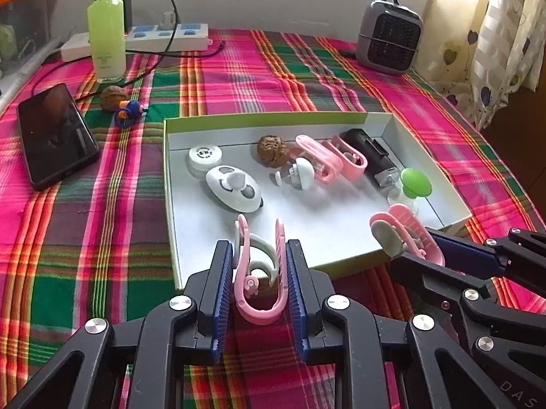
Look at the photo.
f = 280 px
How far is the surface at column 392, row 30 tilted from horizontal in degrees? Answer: 87
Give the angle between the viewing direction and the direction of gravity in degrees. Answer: 39
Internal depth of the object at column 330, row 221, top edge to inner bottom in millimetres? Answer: 32
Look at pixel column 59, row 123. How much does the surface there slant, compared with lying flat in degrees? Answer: 3
